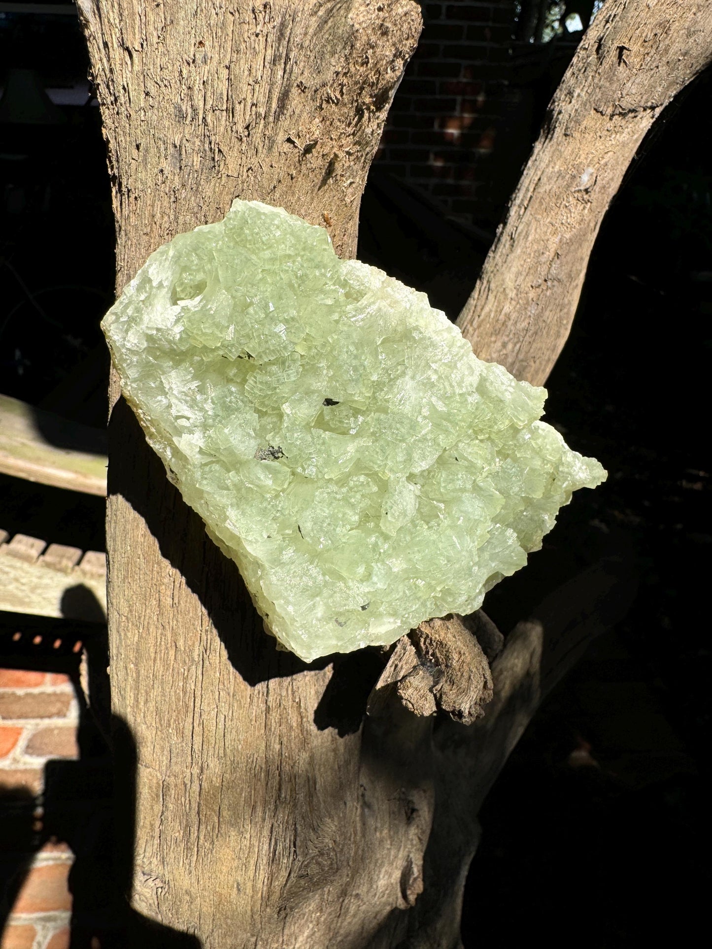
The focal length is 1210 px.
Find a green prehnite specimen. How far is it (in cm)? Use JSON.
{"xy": [334, 432], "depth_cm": 30.3}
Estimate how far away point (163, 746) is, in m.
0.34
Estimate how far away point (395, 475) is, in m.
0.30
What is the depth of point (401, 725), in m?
0.40
